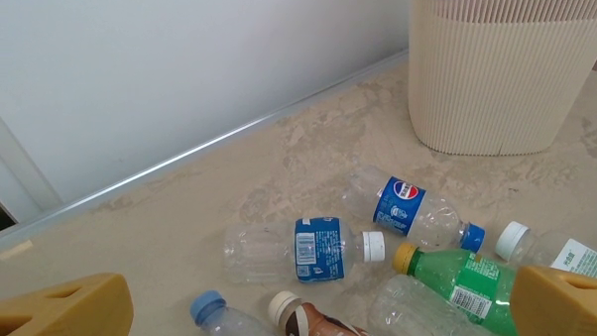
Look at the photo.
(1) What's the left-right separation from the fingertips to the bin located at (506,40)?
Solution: Right 205 mm
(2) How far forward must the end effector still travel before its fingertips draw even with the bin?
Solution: 356 mm
